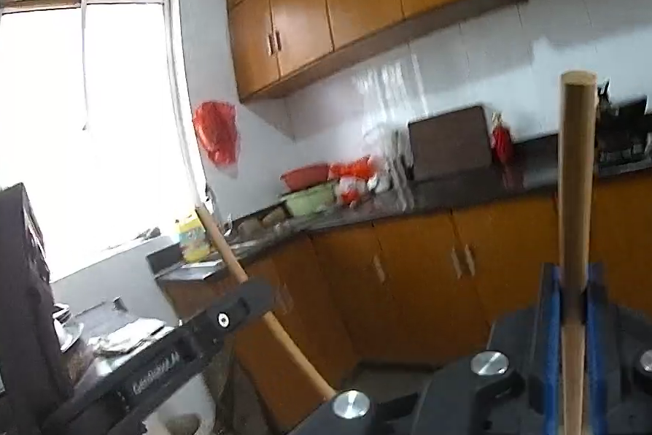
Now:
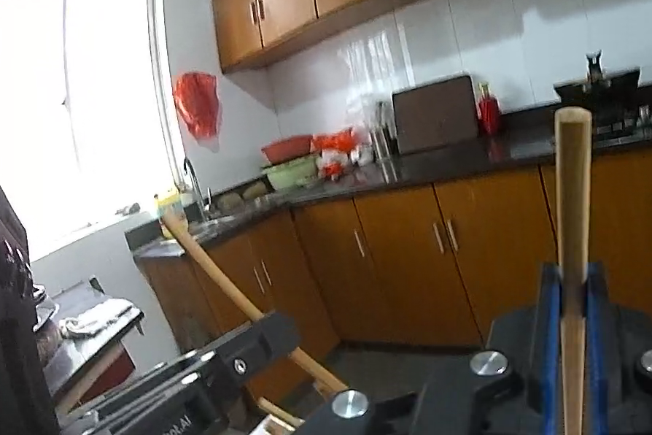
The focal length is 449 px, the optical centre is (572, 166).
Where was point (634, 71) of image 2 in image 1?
[641, 100]
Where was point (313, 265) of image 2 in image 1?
[333, 289]
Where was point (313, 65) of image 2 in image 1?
[329, 95]
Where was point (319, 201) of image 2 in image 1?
[337, 227]
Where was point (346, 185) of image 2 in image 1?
[363, 211]
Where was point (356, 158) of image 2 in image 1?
[373, 185]
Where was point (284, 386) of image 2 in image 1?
[305, 405]
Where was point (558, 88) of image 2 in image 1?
hidden
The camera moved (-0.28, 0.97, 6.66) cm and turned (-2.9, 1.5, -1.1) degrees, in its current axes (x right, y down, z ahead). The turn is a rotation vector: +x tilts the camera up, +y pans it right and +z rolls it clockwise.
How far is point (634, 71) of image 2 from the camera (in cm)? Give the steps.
In image 1: (641, 100)
Lens distortion: small
With the camera's turn undone = (641, 100) rotated by (2.9, -1.5, 1.1) degrees = (631, 78)
Disparity in y = 78 - 71 = 7 px, too small to triangulate
Estimated depth ≈ 151.7 cm
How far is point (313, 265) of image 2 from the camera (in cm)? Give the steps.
In image 1: (333, 289)
Lens distortion: too large to triangulate
Estimated depth ≈ 169.2 cm
